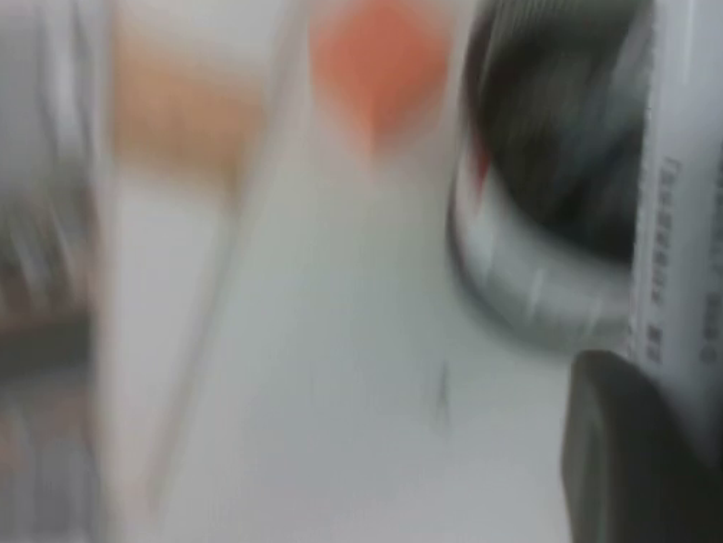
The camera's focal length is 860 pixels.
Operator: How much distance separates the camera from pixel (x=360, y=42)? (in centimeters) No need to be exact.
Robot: approx. 31 centimeters
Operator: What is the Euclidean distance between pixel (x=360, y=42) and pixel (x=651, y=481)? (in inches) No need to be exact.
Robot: approx. 10 inches
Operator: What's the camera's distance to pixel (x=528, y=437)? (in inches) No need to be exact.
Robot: approx. 12 inches
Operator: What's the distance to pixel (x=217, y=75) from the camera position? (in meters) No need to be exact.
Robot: approx. 0.35 meters
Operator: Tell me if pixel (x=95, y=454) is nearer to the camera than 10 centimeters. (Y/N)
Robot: N
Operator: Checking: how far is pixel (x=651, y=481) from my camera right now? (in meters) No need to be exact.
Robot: approx. 0.08 meters
